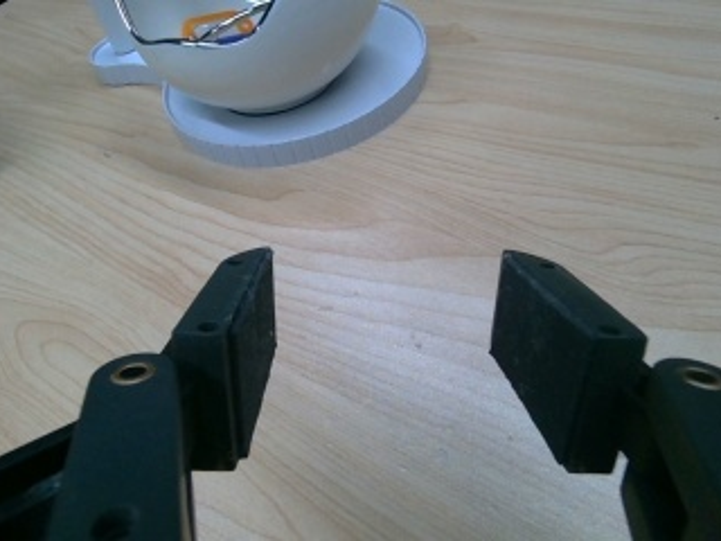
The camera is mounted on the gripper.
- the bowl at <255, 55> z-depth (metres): 0.22
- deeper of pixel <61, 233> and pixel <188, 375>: pixel <61, 233>
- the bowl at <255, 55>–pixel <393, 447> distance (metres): 0.18
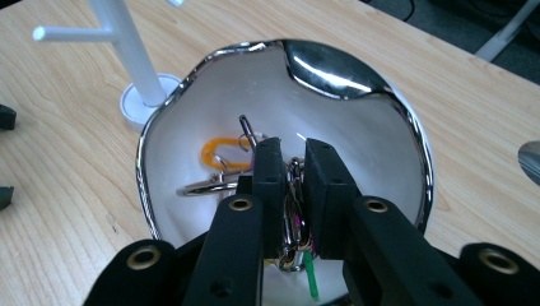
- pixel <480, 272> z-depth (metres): 0.05
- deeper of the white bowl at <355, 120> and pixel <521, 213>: pixel <521, 213>
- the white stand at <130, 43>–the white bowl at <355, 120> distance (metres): 0.15
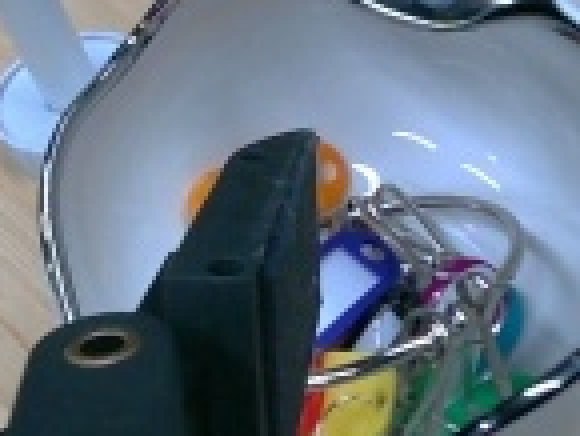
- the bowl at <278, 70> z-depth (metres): 0.23
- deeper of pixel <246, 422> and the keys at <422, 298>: keys at <422, 298>
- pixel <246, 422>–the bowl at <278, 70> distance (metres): 0.16
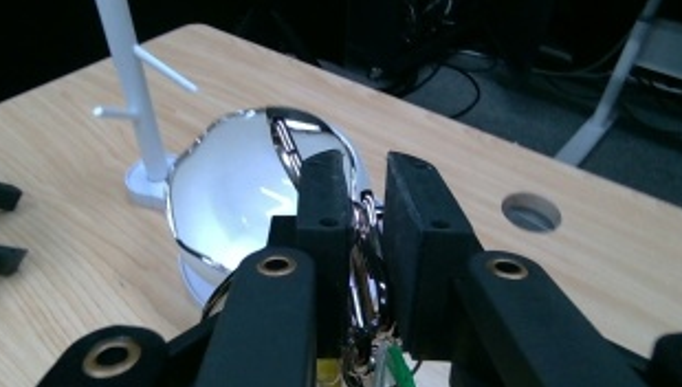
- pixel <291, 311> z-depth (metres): 0.06
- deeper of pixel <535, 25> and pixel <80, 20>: pixel <535, 25>
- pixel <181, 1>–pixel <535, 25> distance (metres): 1.08
